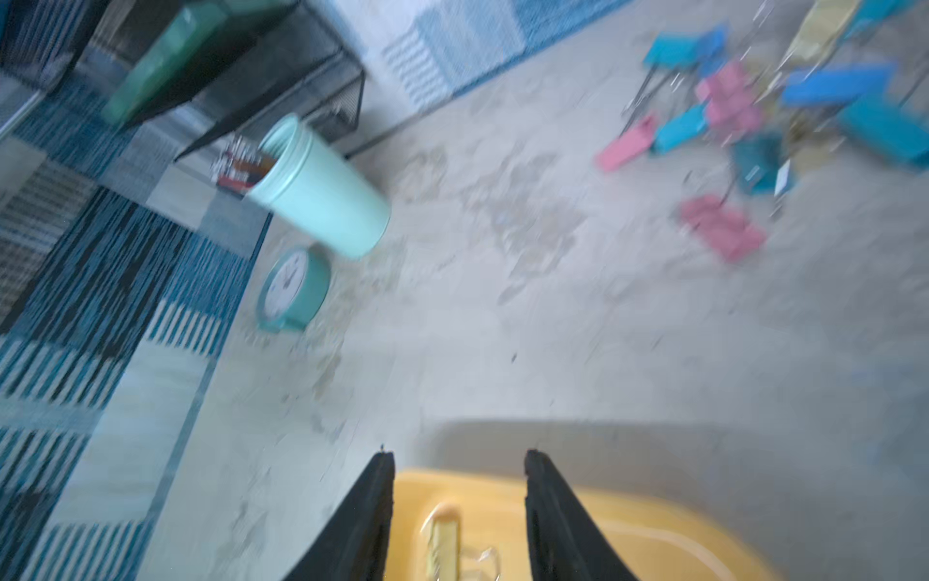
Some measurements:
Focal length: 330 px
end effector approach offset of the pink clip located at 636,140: 0.271 meters.
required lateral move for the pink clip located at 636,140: Right.
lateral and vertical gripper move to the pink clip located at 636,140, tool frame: Right 0.164 meters, then up 0.067 meters.
